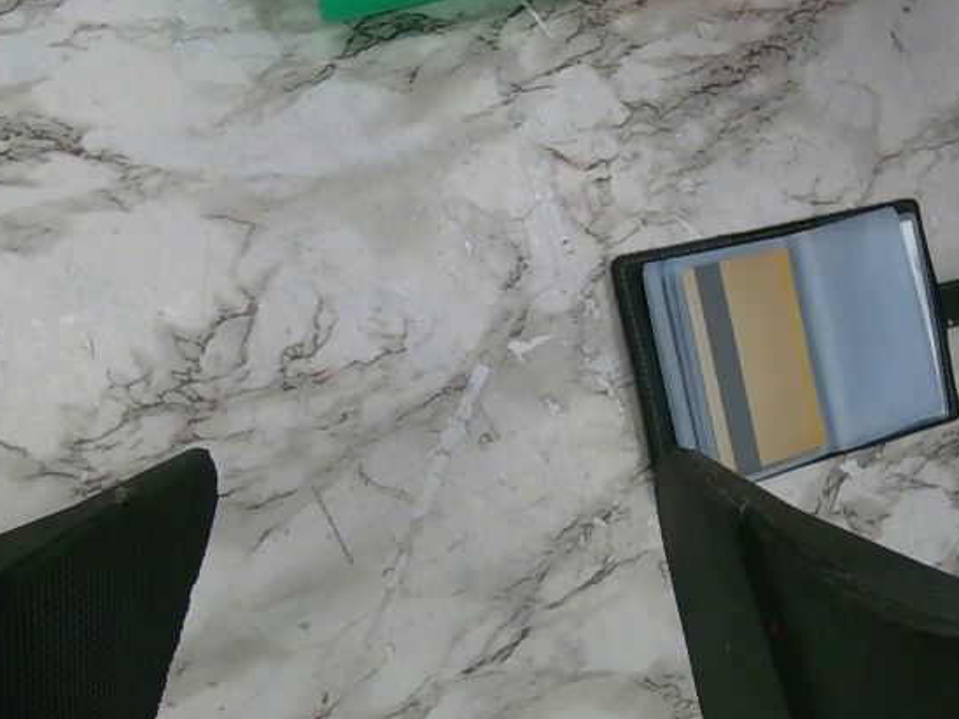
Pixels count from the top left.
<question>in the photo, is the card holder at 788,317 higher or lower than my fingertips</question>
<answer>Higher.</answer>
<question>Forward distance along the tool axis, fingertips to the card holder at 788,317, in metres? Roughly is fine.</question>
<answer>0.14 metres.</answer>
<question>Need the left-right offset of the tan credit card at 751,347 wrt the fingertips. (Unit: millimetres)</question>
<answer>Right 122 millimetres.</answer>
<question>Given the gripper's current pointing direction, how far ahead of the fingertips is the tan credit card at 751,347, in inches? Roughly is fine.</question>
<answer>5 inches.</answer>
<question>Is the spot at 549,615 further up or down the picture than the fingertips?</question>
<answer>Down.</answer>
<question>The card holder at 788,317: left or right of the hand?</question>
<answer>Right.</answer>
